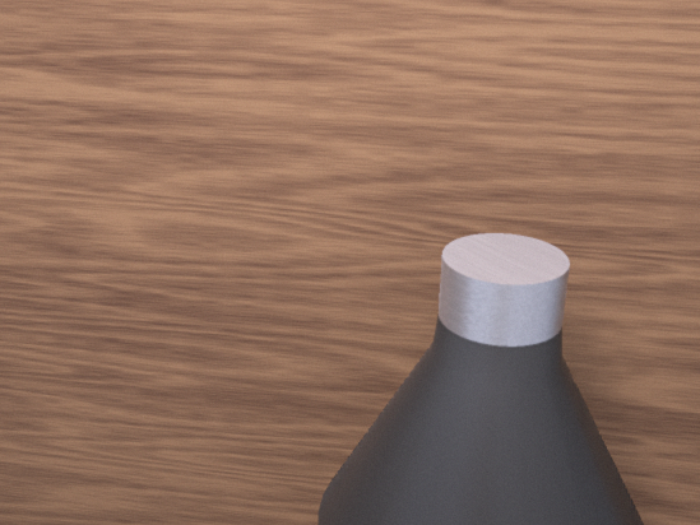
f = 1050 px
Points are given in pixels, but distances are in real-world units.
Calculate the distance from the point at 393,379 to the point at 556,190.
roughly 3.2 inches

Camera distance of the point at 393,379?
The camera is 13.5 inches from the point at 393,379.

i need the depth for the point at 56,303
Somewhere near 13.7 inches.

